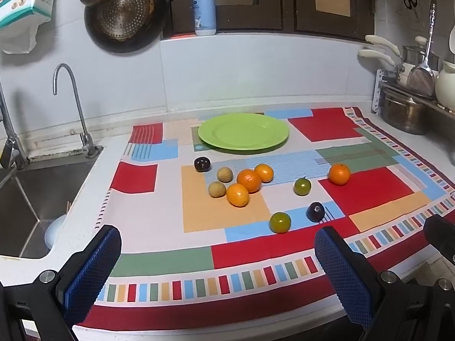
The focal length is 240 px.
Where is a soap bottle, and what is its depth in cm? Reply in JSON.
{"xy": [204, 8], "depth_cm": 52.5}
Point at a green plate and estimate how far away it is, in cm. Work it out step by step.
Pixel: (243, 131)
Edges: (198, 130), (289, 135)
Size in the image = sqrt((289 - 198)**2 + (135 - 130)**2) = 91 px
Actual size ~ 21.9 cm
Depth = focal length * actual size / size in the image = 240 * 21.9 / 91 = 57.8 cm
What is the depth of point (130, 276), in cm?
24.7
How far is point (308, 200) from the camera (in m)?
0.353
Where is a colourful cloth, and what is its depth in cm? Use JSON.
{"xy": [366, 195], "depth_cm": 34.7}
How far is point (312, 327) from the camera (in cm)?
19.2
